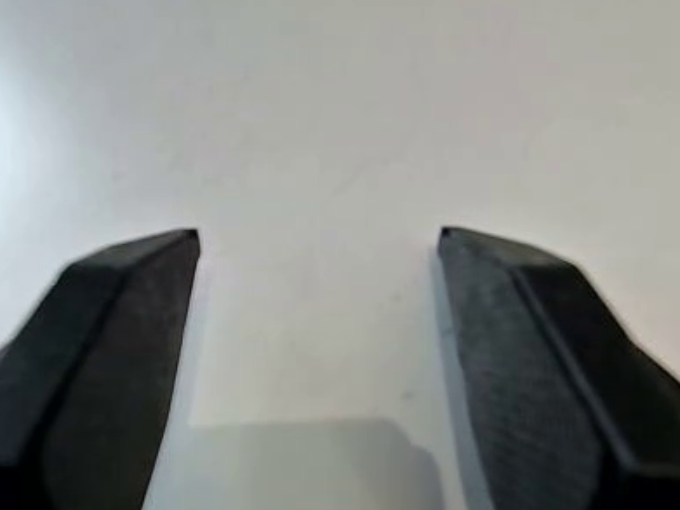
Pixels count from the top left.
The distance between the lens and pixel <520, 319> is 68 millimetres.
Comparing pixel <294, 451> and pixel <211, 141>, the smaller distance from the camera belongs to pixel <294, 451>.
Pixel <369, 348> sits 98 millimetres from the camera.
